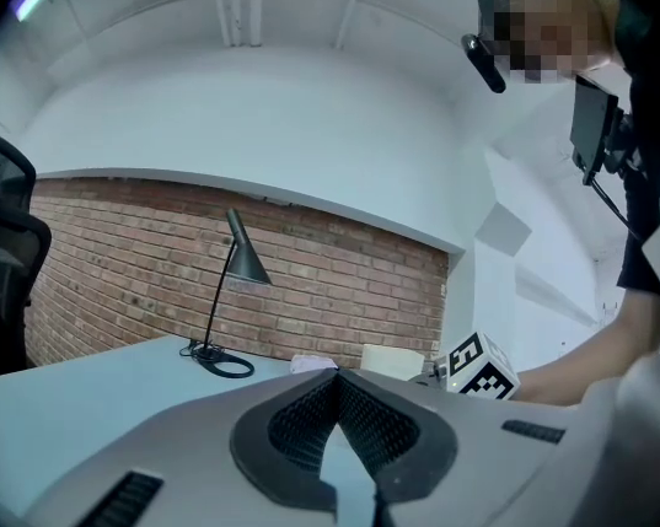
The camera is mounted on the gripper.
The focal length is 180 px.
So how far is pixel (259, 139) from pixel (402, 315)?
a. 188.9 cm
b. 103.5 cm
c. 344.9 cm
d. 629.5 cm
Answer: b
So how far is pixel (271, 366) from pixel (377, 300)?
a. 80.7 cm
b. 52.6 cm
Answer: b
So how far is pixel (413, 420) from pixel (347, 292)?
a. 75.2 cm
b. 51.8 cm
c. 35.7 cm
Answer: a
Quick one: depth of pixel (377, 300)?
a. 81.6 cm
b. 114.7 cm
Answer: a
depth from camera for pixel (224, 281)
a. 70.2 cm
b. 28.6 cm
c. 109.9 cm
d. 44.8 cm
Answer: a
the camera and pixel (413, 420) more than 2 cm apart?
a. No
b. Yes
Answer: b
